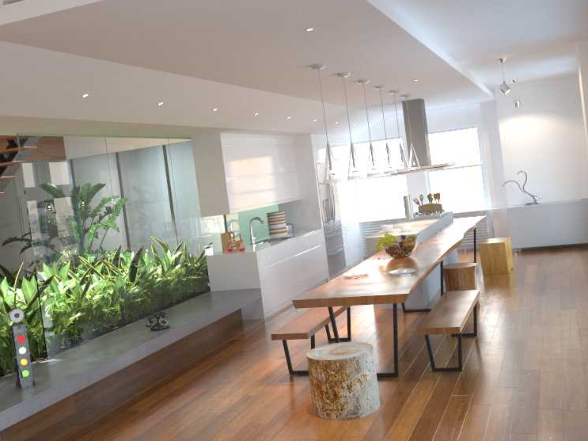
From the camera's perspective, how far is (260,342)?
719cm

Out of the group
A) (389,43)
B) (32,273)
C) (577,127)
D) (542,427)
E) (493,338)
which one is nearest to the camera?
(542,427)

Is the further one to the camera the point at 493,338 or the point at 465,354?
the point at 493,338

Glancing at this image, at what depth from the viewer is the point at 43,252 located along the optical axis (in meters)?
5.97

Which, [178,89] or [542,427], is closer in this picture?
[542,427]

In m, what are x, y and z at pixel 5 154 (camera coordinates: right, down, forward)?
(-3.33, -0.76, 8.11)

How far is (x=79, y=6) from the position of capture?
324 centimetres

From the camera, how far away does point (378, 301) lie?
5079mm

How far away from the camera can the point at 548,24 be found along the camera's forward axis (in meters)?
6.22

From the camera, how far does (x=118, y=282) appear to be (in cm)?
691

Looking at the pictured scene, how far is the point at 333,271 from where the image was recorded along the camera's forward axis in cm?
1096

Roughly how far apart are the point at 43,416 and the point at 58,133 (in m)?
2.45

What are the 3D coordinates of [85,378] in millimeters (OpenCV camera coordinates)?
(-1557, 1172, 5277)

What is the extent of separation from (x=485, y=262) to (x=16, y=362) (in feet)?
21.1

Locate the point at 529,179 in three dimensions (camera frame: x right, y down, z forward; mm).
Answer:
(3878, -678, 11509)

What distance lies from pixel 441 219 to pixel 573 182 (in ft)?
10.1

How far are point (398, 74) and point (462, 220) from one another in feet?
12.6

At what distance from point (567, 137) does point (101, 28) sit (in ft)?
30.5

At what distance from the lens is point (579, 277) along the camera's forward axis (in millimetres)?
8538

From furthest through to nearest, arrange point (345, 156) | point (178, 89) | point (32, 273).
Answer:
point (345, 156), point (32, 273), point (178, 89)

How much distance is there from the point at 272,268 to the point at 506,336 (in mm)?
3335

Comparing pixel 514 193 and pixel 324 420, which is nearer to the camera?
pixel 324 420

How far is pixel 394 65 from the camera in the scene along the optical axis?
6350 millimetres
